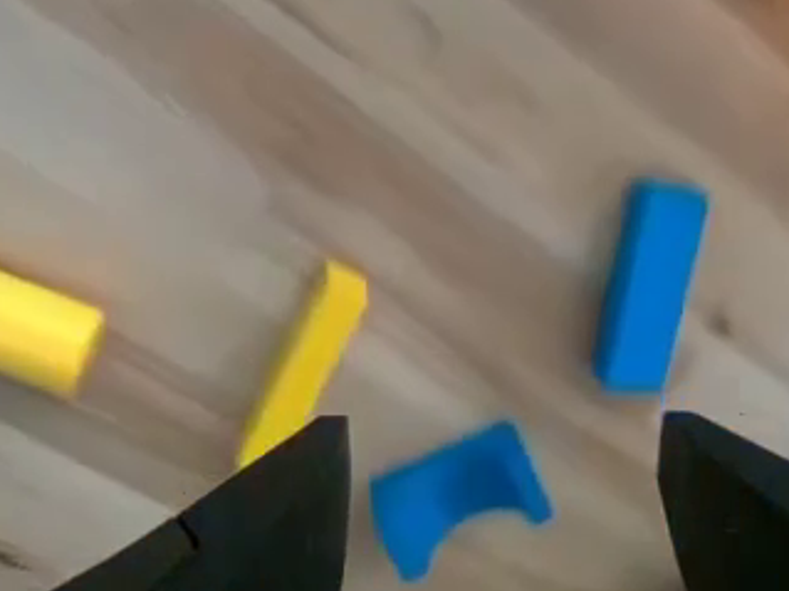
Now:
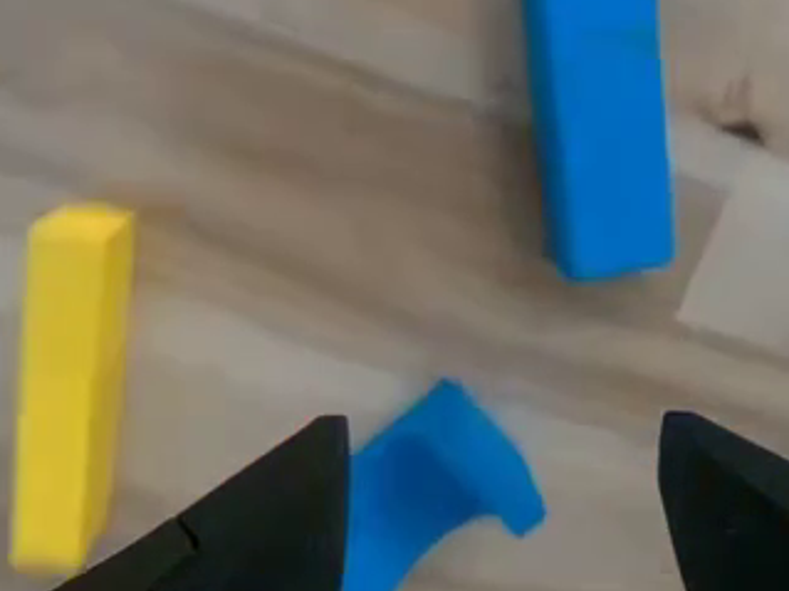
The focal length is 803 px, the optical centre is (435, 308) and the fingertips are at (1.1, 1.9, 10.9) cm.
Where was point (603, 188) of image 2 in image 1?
[639, 341]
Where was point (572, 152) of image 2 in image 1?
[629, 316]
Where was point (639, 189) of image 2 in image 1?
[658, 341]
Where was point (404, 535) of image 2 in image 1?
[453, 505]
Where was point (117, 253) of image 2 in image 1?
[357, 300]
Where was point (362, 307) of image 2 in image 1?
[475, 367]
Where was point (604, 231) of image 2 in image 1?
[630, 363]
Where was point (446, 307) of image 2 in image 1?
[523, 380]
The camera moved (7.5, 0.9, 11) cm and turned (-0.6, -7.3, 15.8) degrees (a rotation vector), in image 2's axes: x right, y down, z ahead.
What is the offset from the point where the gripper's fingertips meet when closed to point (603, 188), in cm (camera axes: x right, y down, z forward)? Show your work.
Same point in image 1: (639, 341)
Lens distortion: small
Without the rotation = (639, 341) rotated by (0.6, 7.3, -15.8) degrees = (751, 260)
Disparity in x = 751 - 603 = 148 px
Pixels from centre = 751 - 435 = 316 px
Depth = (focal length × move right - pixels from centre × move ahead) / disparity = (803 × 7.5 - 316 × 11) / 148 = (6022.5 - 3476) / 148 = 2546.5 / 148 = 17.2 cm
Right of the camera = (x - centre x) × depth / focal length = (603 - 435) × 17.2 / 803 = 3.6 cm
Down from the camera = (y - centre y) × depth / focal length = (188 - 308) × 17.2 / 803 = -2.6 cm
Offset = (right, down, depth) - fingertips = (3.6, -2.6, 17.2) - (1.1, 1.9, 10.9) = (2.5, -4.5, 6.3) cm
Would the fingertips close on that exact spot? no
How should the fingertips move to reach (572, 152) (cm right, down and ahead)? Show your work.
Same point in image 1: (629, 316)
Lens distortion: small
Without the rotation = (629, 316) rotated by (0.6, 7.3, -15.8) degrees = (733, 238)
Disparity in x = 733 - 572 = 161 px
Pixels from centre = 733 - 435 = 298 px
Depth = (focal length × move right - pixels from centre × move ahead) / disparity = (803 × 7.5 - 298 × 11) / 161 = (6022.5 - 3278) / 161 = 2744.5 / 161 = 17.0 cm
Right of the camera = (x - centre x) × depth / focal length = (572 - 435) × 17.0 / 803 = 2.9 cm
Down from the camera = (y - centre y) × depth / focal length = (152 - 308) × 17.0 / 803 = -3.3 cm
Offset = (right, down, depth) - fingertips = (2.9, -3.3, 17.0) - (1.1, 1.9, 10.9) = (1.8, -5.2, 6.1) cm
Would the fingertips close on that exact spot? no
